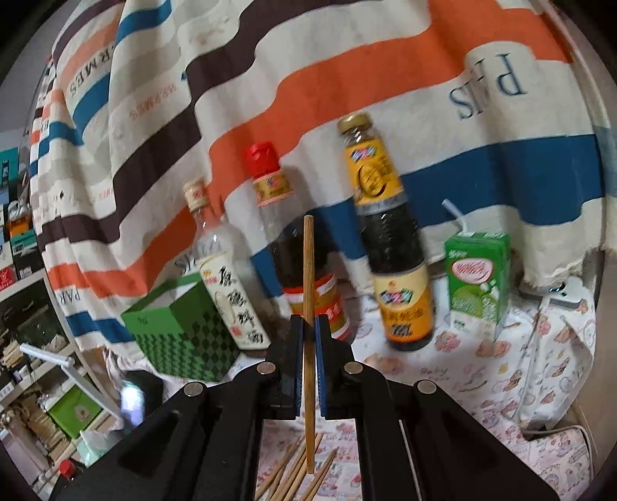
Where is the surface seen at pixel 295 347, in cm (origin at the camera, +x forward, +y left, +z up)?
(9.0, 0.5, -3.5)

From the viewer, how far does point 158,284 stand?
15.58 inches

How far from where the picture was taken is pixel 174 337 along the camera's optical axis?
0.269 m

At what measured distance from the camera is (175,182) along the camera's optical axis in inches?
12.23

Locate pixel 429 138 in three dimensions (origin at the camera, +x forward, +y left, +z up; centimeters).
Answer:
(19.2, -12.1, 12.1)

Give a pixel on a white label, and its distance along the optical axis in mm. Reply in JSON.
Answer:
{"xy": [228, 285], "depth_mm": 276}

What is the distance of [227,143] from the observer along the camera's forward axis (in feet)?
0.799

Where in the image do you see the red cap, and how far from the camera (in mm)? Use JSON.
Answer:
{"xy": [262, 160], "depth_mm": 226}

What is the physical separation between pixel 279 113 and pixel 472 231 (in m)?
0.252

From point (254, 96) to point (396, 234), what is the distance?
230 mm

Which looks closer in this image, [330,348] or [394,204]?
[330,348]

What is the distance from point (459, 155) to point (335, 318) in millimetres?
228

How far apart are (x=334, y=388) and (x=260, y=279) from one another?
24.7cm

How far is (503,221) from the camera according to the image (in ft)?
0.618

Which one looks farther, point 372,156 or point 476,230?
point 476,230

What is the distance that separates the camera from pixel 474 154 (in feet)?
0.599

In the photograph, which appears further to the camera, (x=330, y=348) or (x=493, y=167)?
(x=493, y=167)

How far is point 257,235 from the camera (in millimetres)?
280

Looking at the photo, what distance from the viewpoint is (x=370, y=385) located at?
68mm
